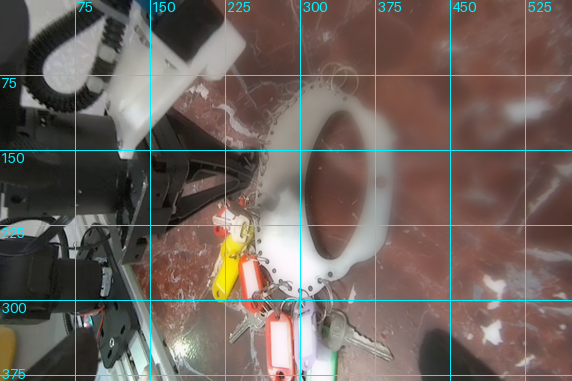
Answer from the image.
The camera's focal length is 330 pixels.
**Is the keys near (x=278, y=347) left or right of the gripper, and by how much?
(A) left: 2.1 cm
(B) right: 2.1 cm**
B

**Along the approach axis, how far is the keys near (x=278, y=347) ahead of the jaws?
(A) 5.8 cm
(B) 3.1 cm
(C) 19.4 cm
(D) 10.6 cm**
D

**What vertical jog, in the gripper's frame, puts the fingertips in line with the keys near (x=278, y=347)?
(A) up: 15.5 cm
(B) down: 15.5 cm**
B

